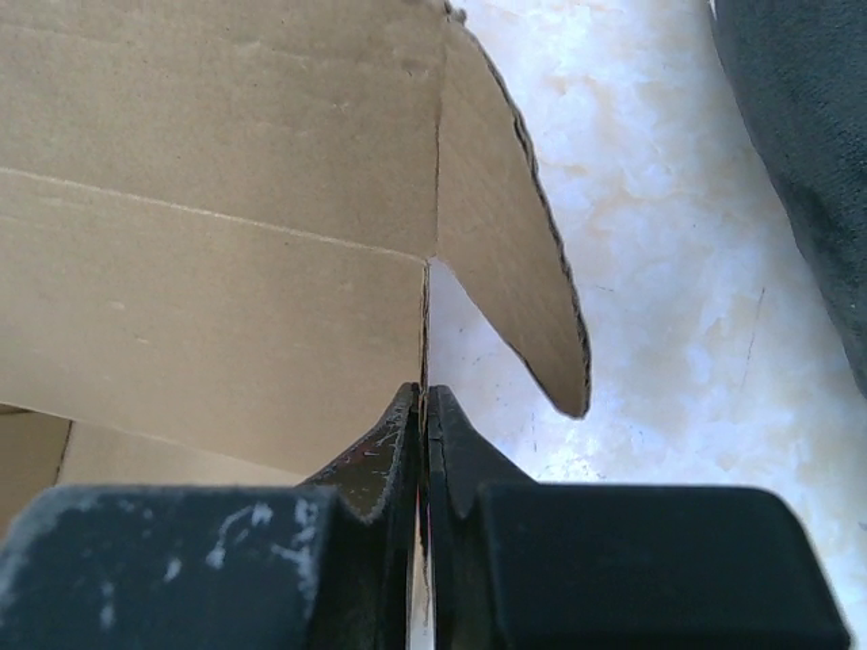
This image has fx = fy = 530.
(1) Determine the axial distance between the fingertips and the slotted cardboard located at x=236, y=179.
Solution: approximately 44 mm
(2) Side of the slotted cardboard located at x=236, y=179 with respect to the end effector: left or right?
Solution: left
